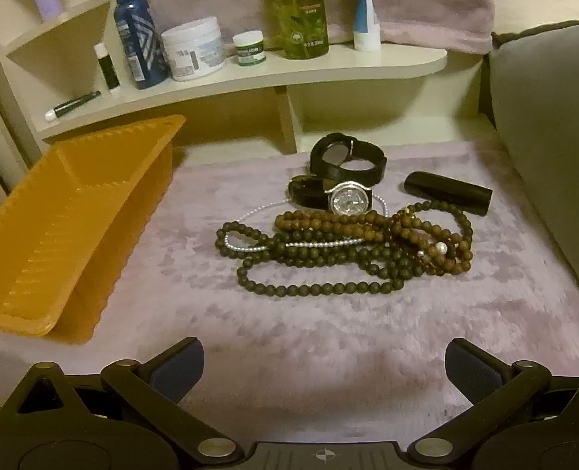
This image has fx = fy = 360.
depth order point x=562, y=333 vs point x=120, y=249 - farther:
point x=120, y=249
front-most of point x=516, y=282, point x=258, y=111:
point x=516, y=282
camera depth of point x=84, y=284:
24.8cm
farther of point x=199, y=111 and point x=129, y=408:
point x=199, y=111
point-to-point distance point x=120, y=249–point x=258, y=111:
25.5cm
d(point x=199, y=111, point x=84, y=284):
28.9cm
